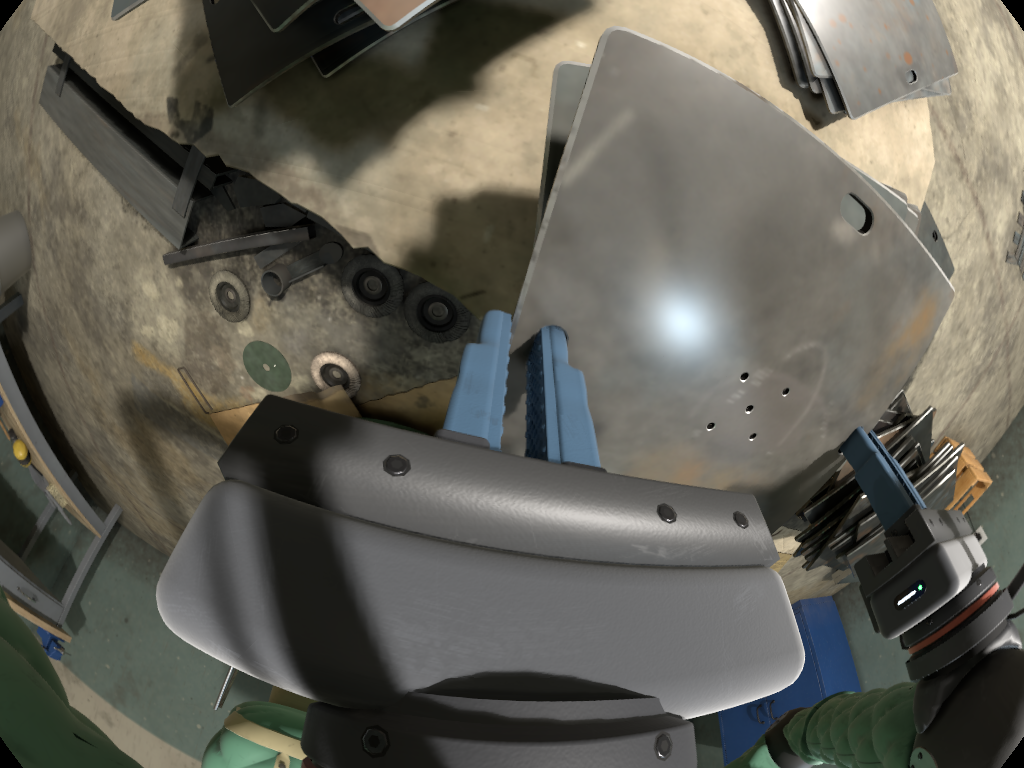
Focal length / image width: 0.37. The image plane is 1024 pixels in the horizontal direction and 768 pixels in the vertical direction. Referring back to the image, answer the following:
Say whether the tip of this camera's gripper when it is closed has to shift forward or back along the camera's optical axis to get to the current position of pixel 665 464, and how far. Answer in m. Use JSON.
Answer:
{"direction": "forward", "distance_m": 0.034}

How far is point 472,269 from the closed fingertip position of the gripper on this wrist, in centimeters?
19.0

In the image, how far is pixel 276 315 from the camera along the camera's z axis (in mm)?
515

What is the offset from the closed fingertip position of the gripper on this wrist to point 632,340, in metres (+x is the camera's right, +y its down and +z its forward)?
(0.045, 0.001, -0.009)

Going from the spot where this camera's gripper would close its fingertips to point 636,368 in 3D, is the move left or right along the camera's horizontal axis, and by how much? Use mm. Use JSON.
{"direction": "right", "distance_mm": 49}

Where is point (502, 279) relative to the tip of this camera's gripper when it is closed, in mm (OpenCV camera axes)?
(-12, -74, 171)

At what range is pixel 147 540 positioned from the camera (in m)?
1.436

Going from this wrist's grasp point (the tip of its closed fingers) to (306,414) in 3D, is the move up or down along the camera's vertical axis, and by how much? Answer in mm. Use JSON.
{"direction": "down", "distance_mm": 24}

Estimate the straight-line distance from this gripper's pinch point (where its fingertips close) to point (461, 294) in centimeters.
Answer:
19.8

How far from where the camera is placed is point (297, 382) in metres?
0.594

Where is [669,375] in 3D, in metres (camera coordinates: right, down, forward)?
(0.068, -0.004, 0.152)

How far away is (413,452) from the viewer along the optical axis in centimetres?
6.2

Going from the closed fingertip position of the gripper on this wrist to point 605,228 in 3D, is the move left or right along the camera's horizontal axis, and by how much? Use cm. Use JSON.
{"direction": "right", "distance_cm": 2.9}

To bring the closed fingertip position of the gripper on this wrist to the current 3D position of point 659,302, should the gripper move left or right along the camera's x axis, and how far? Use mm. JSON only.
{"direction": "right", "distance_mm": 53}

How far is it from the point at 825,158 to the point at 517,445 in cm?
18.9

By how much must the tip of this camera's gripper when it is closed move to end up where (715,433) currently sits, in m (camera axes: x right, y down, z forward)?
(0.101, 0.044, 0.020)

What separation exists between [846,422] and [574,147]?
0.219 meters

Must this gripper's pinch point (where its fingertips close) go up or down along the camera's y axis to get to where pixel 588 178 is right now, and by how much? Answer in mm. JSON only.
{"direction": "up", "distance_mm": 48}

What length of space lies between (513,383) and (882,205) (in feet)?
0.627

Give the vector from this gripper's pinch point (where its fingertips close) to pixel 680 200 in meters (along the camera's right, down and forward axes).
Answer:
(0.055, -0.044, -0.042)
